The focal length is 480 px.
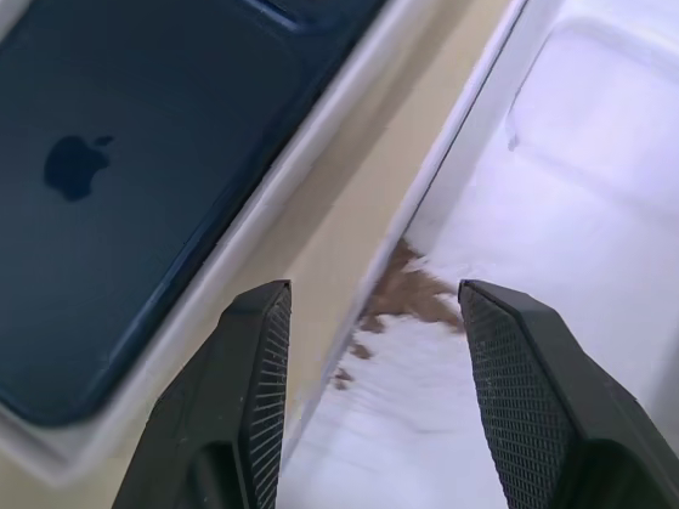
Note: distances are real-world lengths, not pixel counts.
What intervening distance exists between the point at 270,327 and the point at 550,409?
43 mm

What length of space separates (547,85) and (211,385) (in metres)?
0.157

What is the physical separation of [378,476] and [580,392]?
9.6 centimetres

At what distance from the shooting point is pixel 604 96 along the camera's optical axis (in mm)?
169

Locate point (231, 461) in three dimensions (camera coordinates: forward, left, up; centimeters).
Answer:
(6.0, 1.4, -2.6)

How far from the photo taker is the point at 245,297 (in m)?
0.085

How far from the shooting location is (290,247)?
13.4 centimetres

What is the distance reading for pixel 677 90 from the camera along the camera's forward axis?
168 millimetres

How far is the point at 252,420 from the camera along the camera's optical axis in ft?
0.204

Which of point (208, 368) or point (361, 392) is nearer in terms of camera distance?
point (208, 368)

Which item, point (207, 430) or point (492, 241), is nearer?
point (207, 430)

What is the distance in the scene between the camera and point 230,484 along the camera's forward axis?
2.38 inches

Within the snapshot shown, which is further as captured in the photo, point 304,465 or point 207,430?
point 304,465

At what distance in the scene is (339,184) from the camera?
0.138 metres

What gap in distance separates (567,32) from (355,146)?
0.095 metres

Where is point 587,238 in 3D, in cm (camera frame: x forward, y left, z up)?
(16.1, -8.3, 0.5)

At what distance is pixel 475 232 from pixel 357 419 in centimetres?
7.1

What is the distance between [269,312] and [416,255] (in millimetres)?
84

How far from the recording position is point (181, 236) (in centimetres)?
9.8

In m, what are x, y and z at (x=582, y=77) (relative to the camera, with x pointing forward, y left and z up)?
(0.169, -0.085, 0.062)

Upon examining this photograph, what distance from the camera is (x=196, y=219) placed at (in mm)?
99
